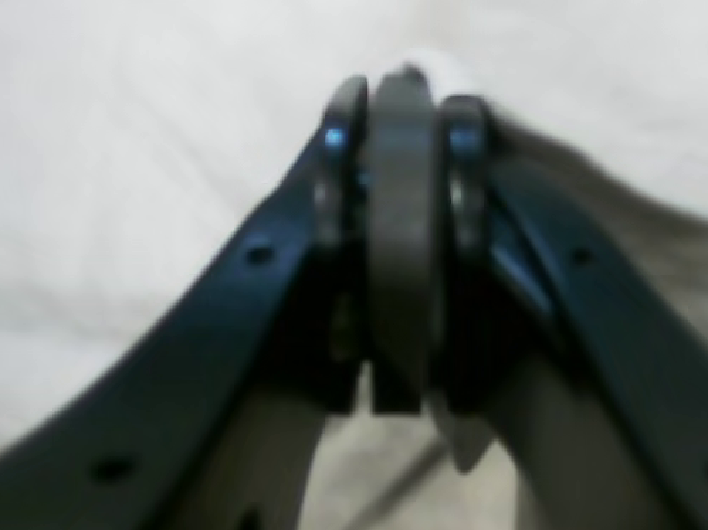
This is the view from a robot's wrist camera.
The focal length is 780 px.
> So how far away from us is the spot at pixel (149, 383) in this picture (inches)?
Around 3 inches.
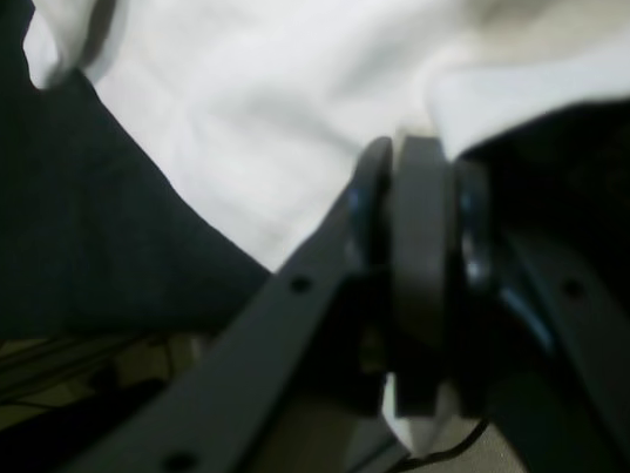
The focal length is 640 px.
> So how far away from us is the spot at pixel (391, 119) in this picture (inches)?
Around 5 inches.
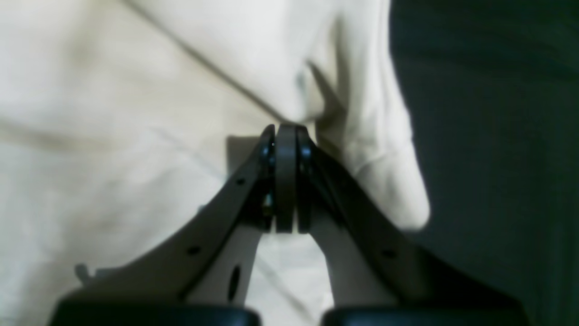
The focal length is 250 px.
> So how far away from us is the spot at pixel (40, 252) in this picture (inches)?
Around 5 inches.
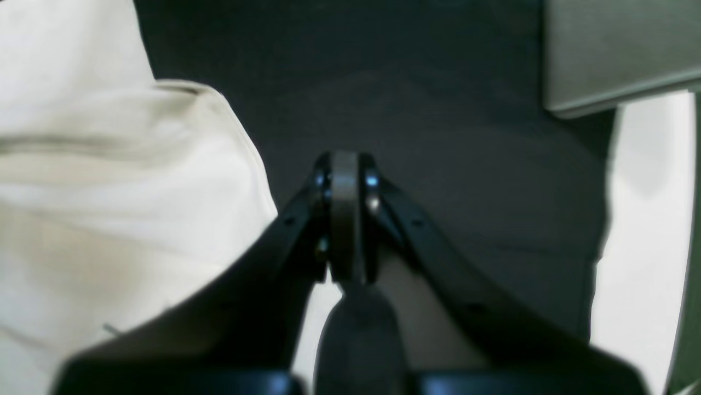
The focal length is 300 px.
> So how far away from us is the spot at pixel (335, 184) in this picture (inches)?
Around 4 inches.
